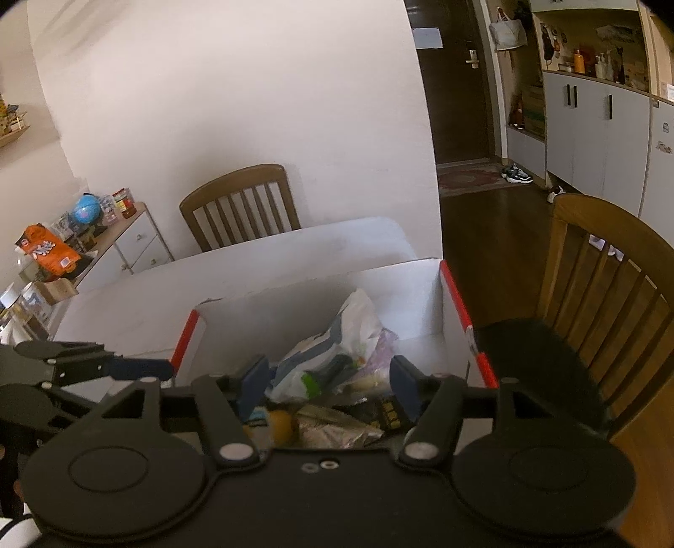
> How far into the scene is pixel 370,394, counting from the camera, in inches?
Approximately 11.3 inches.
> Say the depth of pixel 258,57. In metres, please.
0.911 metres from the camera.
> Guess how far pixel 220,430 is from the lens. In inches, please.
Close to 2.5 inches.
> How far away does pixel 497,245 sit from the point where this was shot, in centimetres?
Somewhere near 168.4 centimetres.
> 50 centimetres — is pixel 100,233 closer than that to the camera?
no
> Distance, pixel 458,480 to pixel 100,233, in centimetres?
Straight line: 160.5 centimetres.
